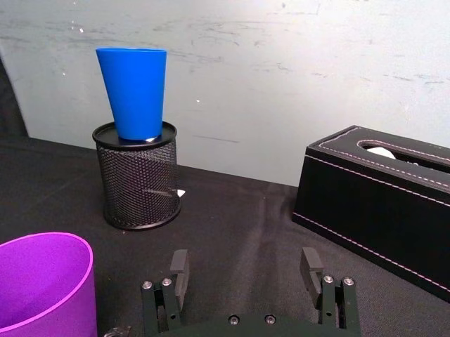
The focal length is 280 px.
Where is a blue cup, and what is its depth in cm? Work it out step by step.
Location: (133, 73)
Edges: (131, 48), (131, 139)
Size in the image = 139 - 48 = 91 px
True size ~ 8.4 cm
Distance from the camera = focal length * true size / size in the image = 280 * 8.4 / 91 = 25.8 cm
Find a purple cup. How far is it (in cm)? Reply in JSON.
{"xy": [47, 293], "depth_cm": 17.4}
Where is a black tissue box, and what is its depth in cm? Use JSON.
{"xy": [382, 206], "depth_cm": 25.3}
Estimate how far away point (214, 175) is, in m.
0.42
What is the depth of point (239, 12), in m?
0.57
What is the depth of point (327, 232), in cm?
30.1
